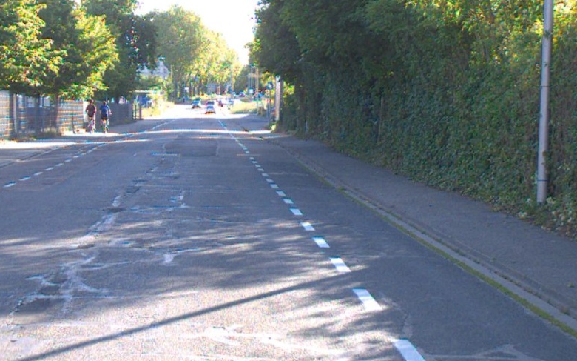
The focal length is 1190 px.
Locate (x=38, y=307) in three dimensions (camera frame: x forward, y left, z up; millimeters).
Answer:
(9049, 1896, -916)

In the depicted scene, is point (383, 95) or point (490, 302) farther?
point (383, 95)

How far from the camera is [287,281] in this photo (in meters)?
10.5

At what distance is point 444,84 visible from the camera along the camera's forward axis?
24511mm

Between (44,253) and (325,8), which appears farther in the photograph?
(325,8)

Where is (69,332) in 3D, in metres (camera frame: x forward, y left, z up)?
(8.10, 1.48, -0.97)

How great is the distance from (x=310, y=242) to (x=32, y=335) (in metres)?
5.74

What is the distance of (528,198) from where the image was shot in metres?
16.6

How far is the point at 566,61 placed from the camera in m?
15.7

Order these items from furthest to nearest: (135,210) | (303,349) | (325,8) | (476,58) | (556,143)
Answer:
(325,8), (476,58), (135,210), (556,143), (303,349)

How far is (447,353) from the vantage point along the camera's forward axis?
7540 millimetres

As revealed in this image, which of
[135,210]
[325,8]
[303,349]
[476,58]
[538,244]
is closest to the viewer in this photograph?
[303,349]

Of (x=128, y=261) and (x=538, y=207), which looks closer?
(x=128, y=261)

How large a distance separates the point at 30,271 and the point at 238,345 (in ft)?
12.2

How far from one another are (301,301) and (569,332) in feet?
6.77

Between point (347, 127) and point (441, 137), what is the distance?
1537 centimetres

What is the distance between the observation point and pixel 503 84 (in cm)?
1896

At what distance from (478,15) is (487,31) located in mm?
336

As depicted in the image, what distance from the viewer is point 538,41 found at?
18.3m

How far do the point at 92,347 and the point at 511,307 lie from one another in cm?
348

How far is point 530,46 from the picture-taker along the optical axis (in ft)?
60.2

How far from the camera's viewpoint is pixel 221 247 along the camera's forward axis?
501 inches

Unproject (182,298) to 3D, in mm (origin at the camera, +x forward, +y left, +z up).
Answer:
(9458, 838, -880)
